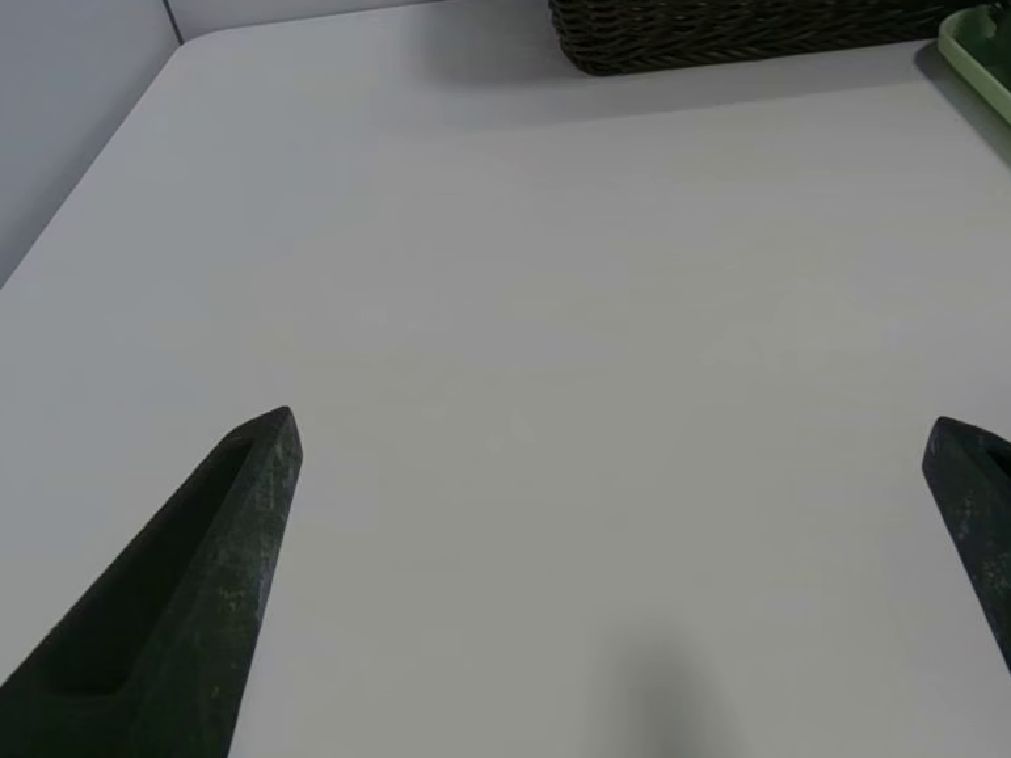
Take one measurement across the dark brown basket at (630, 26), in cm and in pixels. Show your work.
True size ≈ 19.1 cm
Edges: (557, 30), (935, 30)
Size in the image = 935 - 557 = 378 px
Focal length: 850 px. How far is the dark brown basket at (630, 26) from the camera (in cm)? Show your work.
Depth = focal length * true size / size in the image = 850 * 19.1 / 378 = 42.9 cm
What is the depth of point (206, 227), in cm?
37.2
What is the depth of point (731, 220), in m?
0.325
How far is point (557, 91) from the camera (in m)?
0.432
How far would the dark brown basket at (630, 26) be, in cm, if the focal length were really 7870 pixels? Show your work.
Depth = focal length * true size / size in the image = 7870 * 19.1 / 378 = 397.7 cm
